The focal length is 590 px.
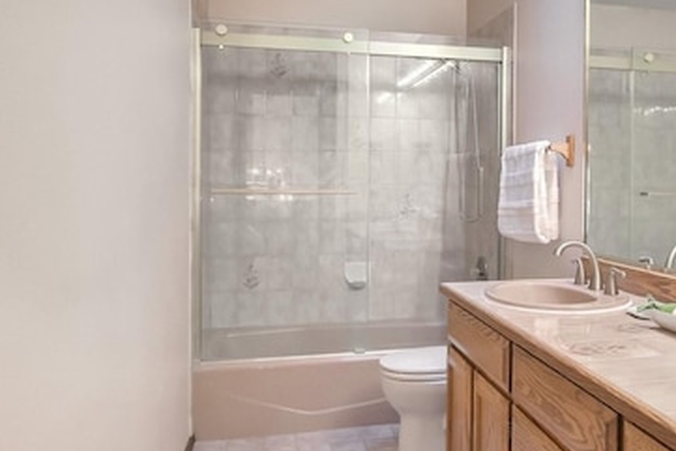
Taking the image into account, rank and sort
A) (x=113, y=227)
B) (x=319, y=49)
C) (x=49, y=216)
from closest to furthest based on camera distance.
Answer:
(x=49, y=216), (x=113, y=227), (x=319, y=49)

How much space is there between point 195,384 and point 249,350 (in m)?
0.33

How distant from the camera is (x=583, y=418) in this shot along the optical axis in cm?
110

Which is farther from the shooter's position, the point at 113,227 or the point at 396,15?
the point at 396,15

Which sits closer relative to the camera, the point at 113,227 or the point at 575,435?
the point at 575,435

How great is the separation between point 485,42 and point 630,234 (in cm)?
158

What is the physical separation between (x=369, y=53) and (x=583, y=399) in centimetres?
252

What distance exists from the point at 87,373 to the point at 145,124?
32.4 inches

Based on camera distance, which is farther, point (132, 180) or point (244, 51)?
point (244, 51)

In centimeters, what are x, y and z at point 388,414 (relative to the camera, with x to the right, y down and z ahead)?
(27, 96, 305)

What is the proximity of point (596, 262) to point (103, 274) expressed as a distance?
59.3 inches

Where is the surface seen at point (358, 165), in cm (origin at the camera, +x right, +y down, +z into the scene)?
(13, -35, 342)

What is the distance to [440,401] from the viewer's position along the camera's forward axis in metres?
2.46

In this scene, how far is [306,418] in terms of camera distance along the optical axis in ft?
9.87

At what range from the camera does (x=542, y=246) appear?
2601mm

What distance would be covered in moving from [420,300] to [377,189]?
2.40 ft

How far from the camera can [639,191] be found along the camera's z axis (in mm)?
1891

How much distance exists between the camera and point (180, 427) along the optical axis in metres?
2.65

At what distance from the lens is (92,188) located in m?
1.34

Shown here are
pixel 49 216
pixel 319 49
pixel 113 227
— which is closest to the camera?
pixel 49 216

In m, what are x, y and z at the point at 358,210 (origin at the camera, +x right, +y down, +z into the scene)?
(0.13, -0.09, 3.42)

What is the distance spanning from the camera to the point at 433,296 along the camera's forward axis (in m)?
3.59

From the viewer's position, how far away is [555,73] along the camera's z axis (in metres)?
2.39
